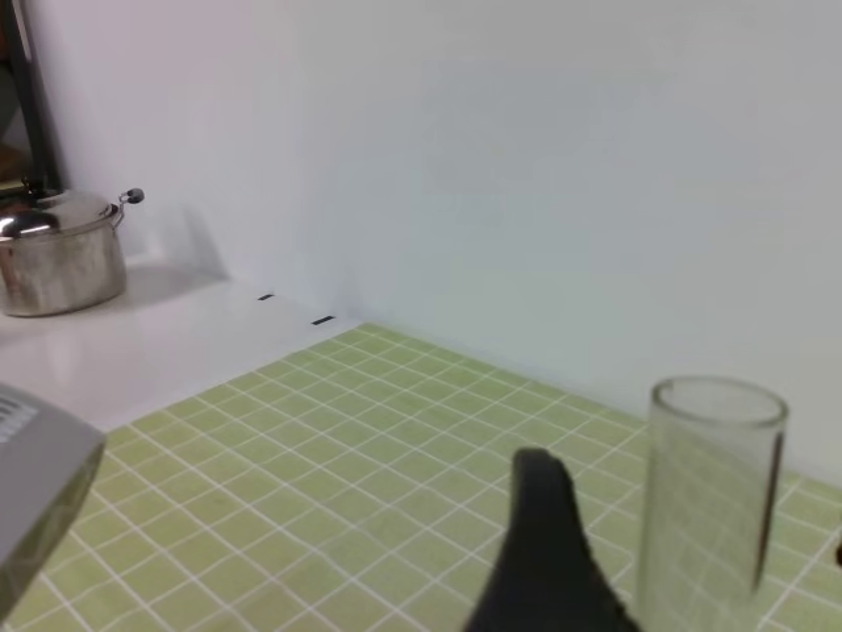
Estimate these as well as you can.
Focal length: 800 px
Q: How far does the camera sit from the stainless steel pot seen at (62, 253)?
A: ~1170 mm
